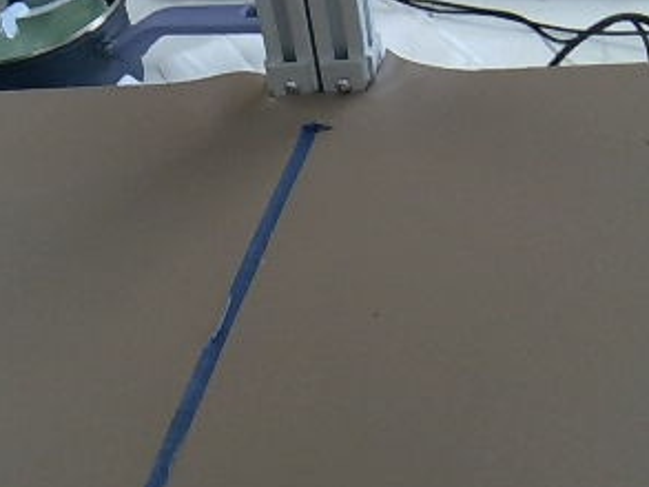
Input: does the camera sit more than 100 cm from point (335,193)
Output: No.
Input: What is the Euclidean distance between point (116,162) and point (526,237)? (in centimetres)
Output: 26.4
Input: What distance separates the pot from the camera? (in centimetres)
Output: 83.7
